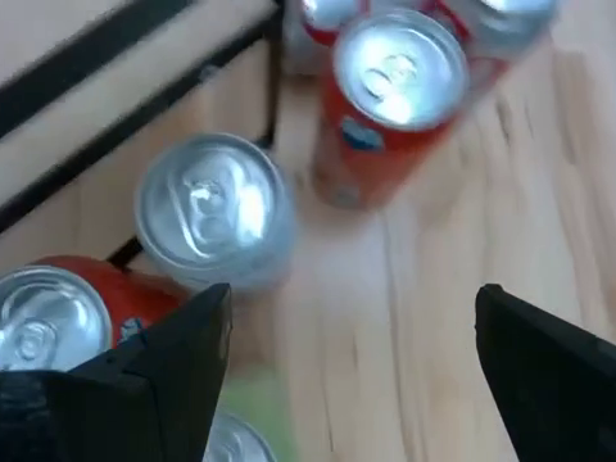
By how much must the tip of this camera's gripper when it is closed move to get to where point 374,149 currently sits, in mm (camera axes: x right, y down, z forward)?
(15, -54, 67)

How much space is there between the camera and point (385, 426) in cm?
21.8

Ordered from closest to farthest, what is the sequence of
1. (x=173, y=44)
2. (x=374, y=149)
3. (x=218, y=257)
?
(x=218, y=257), (x=374, y=149), (x=173, y=44)

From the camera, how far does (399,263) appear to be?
0.242 metres

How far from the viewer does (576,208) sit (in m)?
0.248

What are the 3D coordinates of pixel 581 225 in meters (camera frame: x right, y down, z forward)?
(0.166, -0.003, 0.246)

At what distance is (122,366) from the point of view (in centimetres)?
6.1

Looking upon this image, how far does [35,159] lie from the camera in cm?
25.8

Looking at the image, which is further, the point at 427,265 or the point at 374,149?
the point at 427,265

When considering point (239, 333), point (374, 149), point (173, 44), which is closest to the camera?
point (374, 149)

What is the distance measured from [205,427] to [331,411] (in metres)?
0.150

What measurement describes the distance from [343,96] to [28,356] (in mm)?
146

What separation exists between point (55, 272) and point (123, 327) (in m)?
0.030

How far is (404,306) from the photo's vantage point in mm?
235

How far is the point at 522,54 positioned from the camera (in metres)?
0.199

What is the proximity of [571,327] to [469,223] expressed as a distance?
0.176m

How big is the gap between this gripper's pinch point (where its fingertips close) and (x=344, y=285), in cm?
13.1

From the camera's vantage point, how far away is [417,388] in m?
0.223

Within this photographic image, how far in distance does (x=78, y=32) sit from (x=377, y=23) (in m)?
0.219

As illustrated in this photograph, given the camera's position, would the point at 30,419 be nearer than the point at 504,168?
Yes

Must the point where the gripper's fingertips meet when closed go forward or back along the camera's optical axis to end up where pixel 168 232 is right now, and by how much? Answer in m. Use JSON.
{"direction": "forward", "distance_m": 0.042}

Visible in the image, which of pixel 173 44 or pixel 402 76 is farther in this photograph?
pixel 173 44

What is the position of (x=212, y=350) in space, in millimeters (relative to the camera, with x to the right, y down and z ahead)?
(-20, 25, 87)

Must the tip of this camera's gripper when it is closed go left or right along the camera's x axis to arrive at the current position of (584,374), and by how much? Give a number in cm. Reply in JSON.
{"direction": "right", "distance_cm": 3.2}

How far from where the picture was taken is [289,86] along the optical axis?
0.273 meters

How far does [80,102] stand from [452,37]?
0.229m

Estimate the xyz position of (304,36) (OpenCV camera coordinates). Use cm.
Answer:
(-0.2, -11.4, 24.3)
